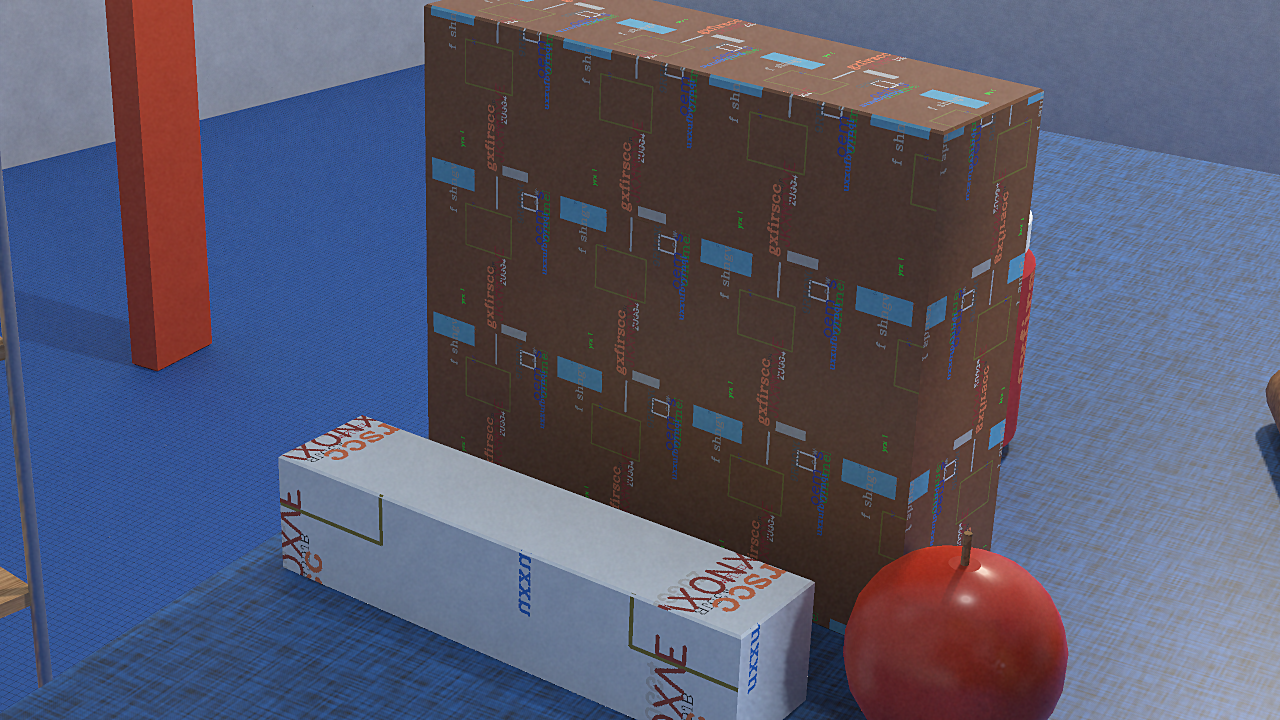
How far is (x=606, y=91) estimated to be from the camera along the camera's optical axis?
66.3 centimetres

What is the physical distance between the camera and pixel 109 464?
2.76 m

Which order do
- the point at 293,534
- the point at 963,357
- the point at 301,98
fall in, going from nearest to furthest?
the point at 963,357 → the point at 293,534 → the point at 301,98

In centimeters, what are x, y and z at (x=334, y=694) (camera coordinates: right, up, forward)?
(-9.4, -10.3, 63.1)

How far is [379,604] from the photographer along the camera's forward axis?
67.6cm

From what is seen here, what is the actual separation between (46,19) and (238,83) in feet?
1.56

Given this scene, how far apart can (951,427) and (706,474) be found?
8.7 centimetres

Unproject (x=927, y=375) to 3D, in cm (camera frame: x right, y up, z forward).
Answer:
(8.7, -0.5, 62.4)

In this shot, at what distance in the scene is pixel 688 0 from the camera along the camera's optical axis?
4720 millimetres

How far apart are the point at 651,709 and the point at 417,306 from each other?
270.7cm

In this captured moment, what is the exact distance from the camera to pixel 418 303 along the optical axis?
330.5cm

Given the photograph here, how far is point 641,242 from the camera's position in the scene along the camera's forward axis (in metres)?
0.67

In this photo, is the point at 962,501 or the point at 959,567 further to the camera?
the point at 962,501

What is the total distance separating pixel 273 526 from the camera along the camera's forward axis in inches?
103.23

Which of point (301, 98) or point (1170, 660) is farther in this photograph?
point (301, 98)

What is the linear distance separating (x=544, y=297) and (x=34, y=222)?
3.06 m

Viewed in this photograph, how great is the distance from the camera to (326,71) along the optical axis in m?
4.34

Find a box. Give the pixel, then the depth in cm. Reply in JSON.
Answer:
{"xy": [545, 578], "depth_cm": 62.6}
